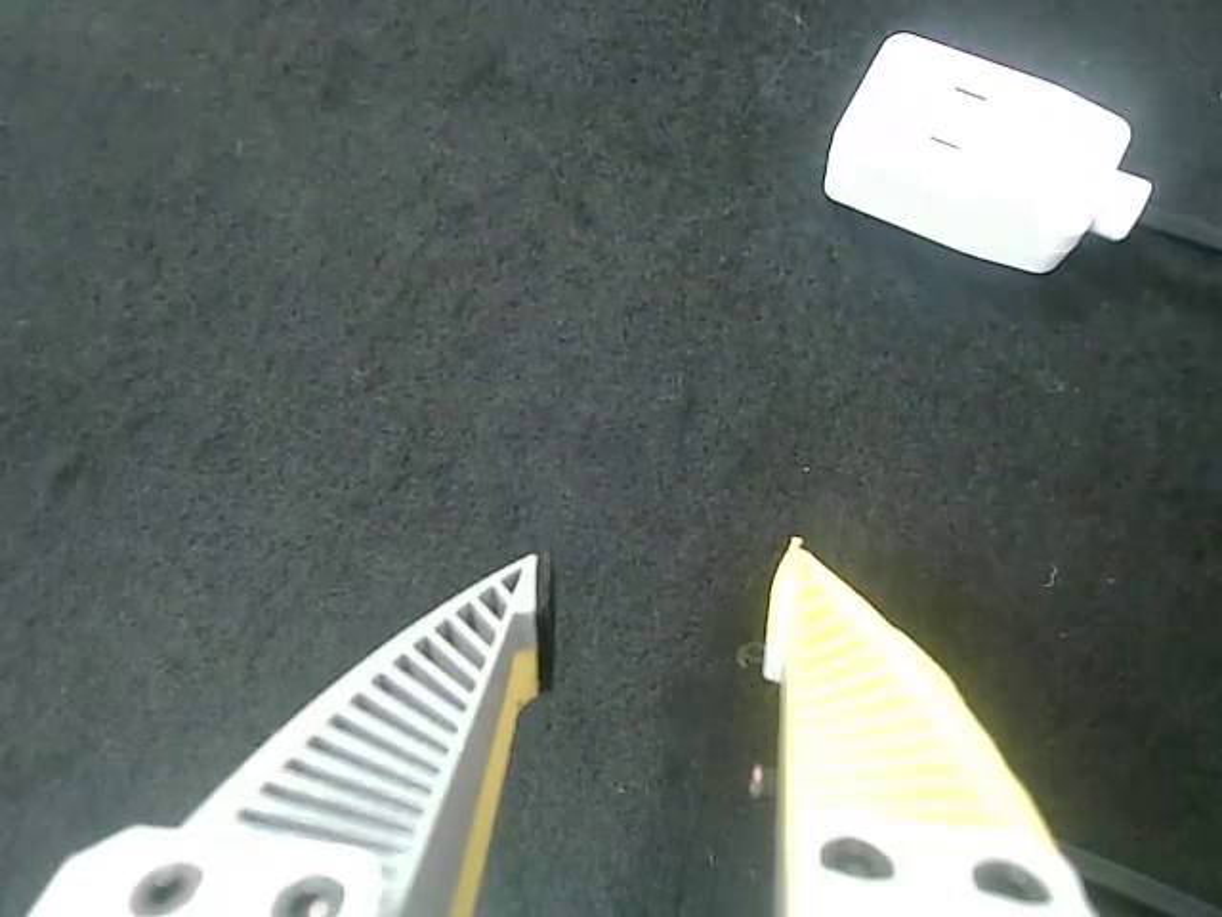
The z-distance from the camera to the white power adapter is 0.16 metres.
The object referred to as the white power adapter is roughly 0.06 metres long.
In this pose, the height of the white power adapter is 0.02 metres.
